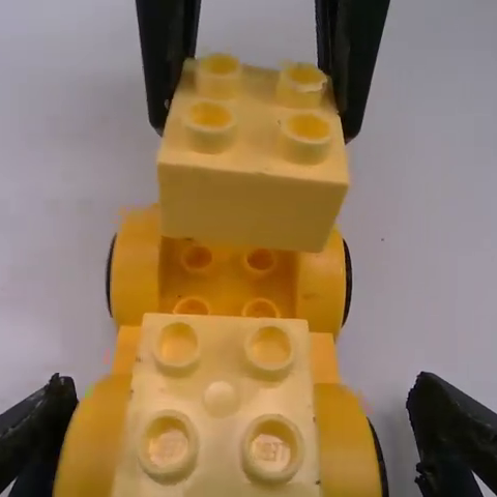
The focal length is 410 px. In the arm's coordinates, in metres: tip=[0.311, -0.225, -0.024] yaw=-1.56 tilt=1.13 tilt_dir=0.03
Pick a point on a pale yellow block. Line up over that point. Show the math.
Pale yellow block: at (221, 398)
Spot straight below the gripper: (236, 399)
Error right in the picture ≈ -0.001 m
Error up in the picture ≈ -0.008 m
Picture right, in the arm's axes = (cos(yaw), sin(yaw)) = (cos(-1.56), sin(-1.56)) = (0.011, -1.000)
Picture up, in the arm's axes = (-sin(yaw), cos(yaw)) = (1.000, 0.011)
Move = error right · picture right + error up · picture up = -0.001 · (0.011, -1.000) + (-0.008) · (1.000, 0.011) = (-0.008, 0.001) m
New position = tip + move = (0.311, -0.225) + (-0.008, 0.001) = (0.303, -0.224) m
Length of the move = √((-0.008)² + 0.001²) = 0.008 m
Lined up before the move (within 0.02 m)? 0.008 < 0.02, so yes
